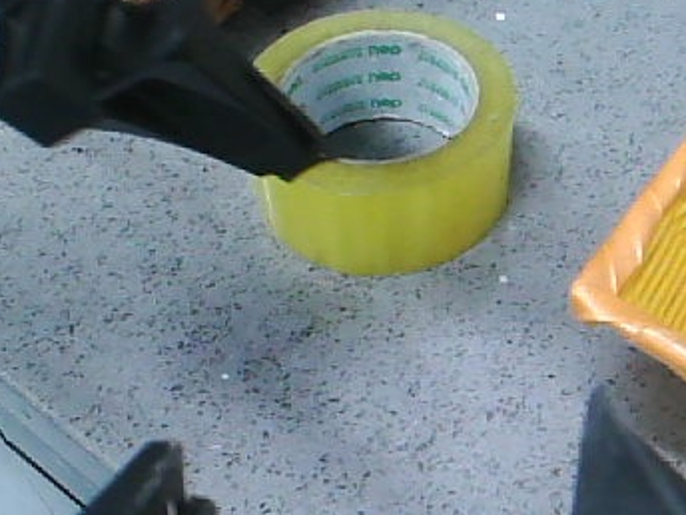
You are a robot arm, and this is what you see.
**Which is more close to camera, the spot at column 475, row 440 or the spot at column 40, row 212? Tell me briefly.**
Looks like the spot at column 475, row 440.

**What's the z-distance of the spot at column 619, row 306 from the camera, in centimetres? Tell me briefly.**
28.5cm, roughly.

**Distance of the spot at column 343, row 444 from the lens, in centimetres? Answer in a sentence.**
It's 34.3cm away.

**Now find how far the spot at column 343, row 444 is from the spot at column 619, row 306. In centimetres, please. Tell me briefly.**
11.1cm

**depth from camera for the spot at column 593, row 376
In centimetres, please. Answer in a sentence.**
The depth is 35.3cm.

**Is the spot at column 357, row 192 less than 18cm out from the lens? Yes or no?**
no

